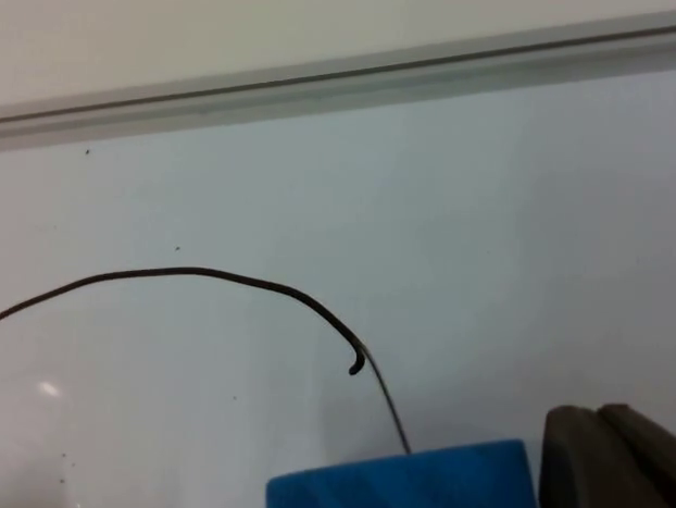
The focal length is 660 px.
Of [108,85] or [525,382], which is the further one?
[108,85]

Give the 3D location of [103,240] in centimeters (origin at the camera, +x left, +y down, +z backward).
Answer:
(7.9, -0.4, -22.4)

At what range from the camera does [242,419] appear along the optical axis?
7.69 inches

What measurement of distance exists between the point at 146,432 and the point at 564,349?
0.410 feet

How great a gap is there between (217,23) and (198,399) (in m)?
0.133

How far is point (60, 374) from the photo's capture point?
215 mm

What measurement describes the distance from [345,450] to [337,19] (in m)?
0.142

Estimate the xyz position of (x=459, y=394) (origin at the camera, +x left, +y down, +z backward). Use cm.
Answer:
(-3.3, 3.9, -18.2)

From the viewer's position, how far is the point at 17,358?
0.724ft

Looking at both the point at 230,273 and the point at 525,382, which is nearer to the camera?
the point at 525,382

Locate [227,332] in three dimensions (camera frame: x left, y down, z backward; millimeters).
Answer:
(34, 24, -204)

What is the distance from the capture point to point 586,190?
188mm

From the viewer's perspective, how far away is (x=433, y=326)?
18.9 cm

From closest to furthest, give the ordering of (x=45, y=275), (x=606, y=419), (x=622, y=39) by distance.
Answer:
(x=606, y=419), (x=622, y=39), (x=45, y=275)

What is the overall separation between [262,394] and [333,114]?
91mm

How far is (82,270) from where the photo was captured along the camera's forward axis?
22.4 centimetres

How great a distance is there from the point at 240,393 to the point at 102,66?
0.135 metres

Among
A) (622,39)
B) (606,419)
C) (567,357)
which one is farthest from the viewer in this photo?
(622,39)

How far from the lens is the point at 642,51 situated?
195 mm

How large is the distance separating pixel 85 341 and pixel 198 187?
0.062 meters

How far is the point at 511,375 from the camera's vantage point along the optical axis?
0.180m

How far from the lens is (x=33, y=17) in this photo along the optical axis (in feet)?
0.871

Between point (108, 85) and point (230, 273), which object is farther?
point (108, 85)
